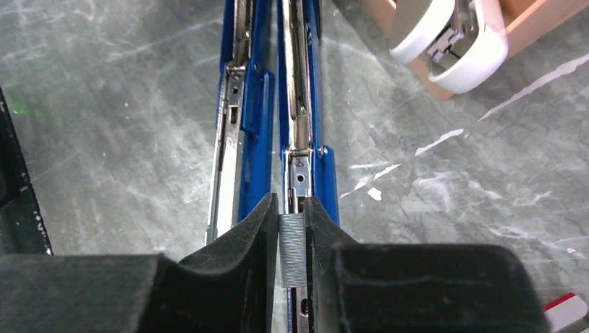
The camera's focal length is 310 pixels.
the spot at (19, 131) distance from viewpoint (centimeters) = 29.3
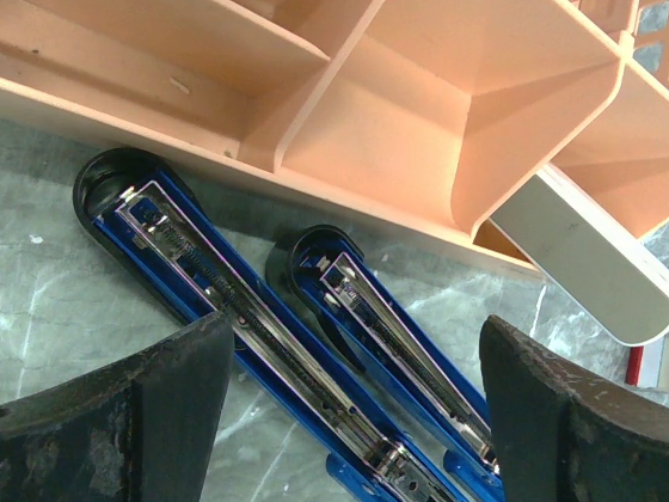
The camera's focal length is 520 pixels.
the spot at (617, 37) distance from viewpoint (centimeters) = 14.9
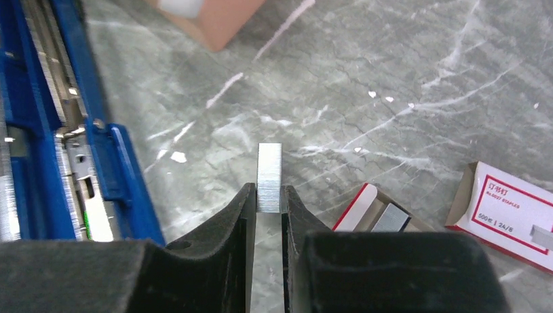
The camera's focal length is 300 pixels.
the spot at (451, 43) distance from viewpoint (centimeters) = 18.0
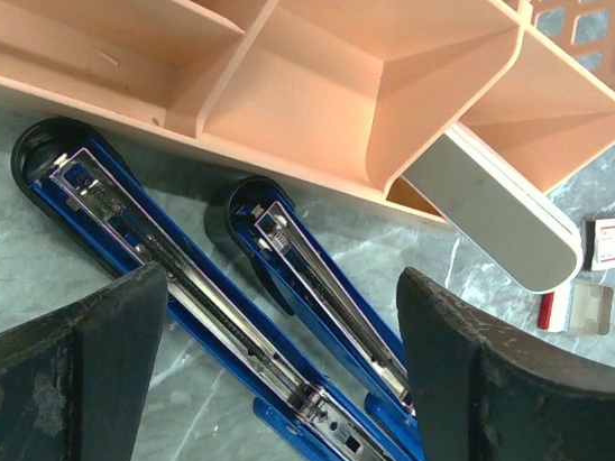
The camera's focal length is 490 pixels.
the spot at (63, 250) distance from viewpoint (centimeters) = 16.3
